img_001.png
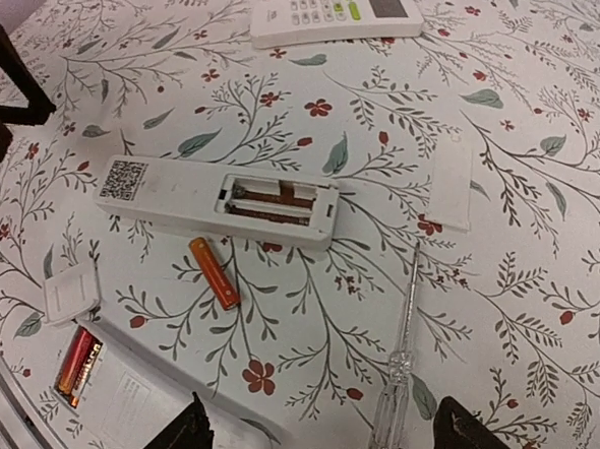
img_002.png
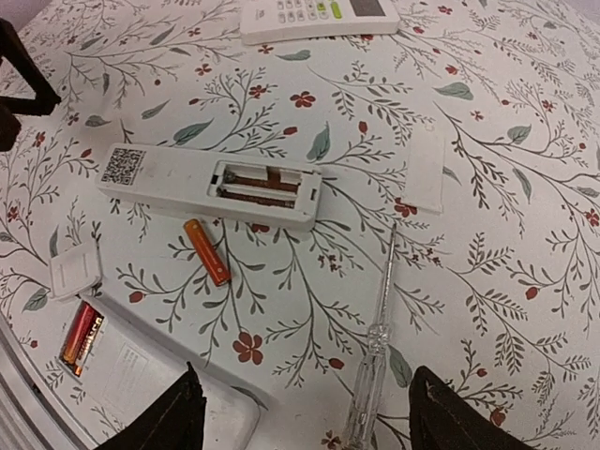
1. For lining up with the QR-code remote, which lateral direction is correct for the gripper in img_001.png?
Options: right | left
left
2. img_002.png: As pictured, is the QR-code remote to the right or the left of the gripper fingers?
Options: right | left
left
